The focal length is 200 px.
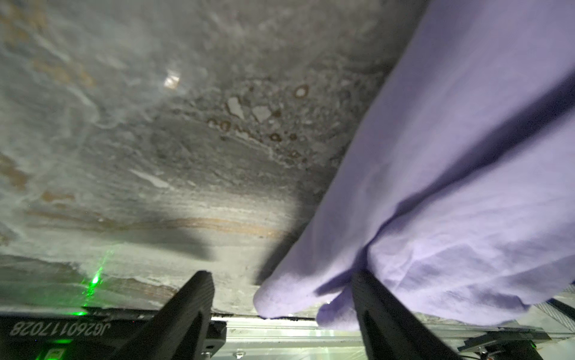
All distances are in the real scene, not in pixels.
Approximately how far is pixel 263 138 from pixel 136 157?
0.04 m

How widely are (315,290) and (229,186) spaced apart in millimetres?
71

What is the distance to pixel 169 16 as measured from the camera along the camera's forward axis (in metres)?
0.04

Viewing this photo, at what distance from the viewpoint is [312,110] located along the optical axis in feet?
0.20

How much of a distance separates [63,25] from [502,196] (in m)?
0.13

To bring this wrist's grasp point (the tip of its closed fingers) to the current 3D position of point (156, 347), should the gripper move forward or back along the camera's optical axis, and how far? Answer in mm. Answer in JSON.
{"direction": "back", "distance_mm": 31}

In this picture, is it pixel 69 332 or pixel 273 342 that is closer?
pixel 69 332

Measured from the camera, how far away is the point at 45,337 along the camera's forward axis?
0.383 ft

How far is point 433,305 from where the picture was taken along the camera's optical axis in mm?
136

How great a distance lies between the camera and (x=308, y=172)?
0.08m

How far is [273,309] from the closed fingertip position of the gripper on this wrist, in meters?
0.03

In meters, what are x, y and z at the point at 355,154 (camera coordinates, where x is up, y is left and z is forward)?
(0.005, -0.023, 0.066)

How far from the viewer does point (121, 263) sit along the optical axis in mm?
102

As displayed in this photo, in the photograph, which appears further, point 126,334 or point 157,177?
point 126,334

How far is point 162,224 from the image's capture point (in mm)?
87

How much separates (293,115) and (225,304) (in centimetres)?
14.7

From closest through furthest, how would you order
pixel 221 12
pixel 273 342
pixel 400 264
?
pixel 221 12 < pixel 400 264 < pixel 273 342

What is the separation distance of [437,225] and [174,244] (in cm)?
11.8

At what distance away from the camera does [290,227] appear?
3.80 inches

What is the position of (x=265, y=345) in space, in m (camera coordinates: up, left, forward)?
(-0.178, 0.020, 0.217)

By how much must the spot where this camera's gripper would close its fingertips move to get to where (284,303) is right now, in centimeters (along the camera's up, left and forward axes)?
(-1.8, 0.0, 1.4)

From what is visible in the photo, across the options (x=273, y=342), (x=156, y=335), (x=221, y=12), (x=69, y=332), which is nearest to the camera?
(x=221, y=12)

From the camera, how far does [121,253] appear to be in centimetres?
9.8

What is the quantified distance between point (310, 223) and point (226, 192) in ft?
0.13

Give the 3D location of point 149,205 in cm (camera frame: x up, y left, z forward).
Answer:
(-1.3, 5.3, 7.9)

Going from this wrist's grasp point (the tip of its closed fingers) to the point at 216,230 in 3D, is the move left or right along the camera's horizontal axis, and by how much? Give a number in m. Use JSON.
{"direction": "left", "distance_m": 0.031}

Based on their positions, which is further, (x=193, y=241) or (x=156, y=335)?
(x=193, y=241)
